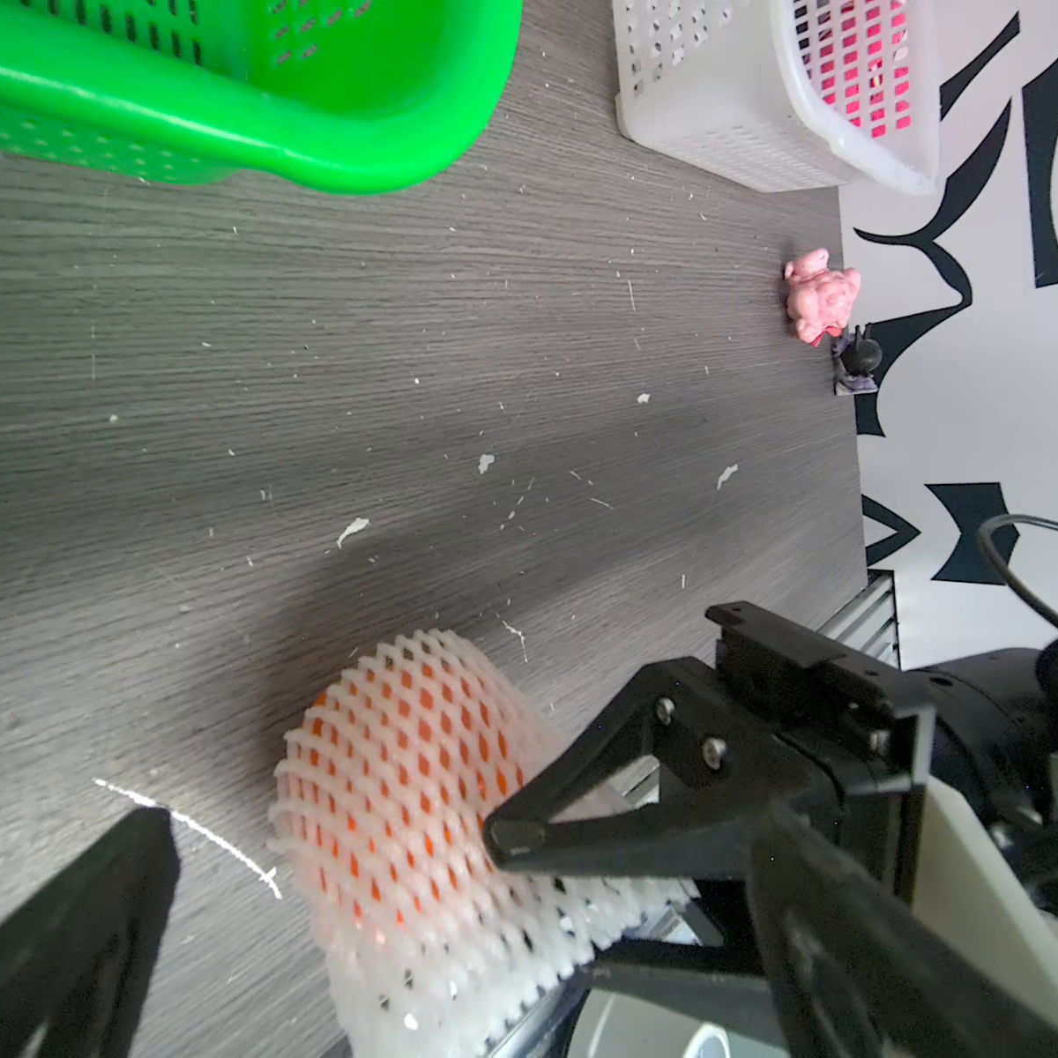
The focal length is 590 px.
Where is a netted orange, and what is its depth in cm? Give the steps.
Location: (398, 787)
Edges: (319, 696), (541, 992)
Apparent span = √((541 − 319)² + (992 − 696)²) = 370 px
Real span ≈ 9.7 cm
Depth = focal length × real span / apparent span = 590 × 9.7 / 370 = 15.5 cm
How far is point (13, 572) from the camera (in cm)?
16.0
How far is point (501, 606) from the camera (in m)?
0.28
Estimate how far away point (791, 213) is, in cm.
50.0
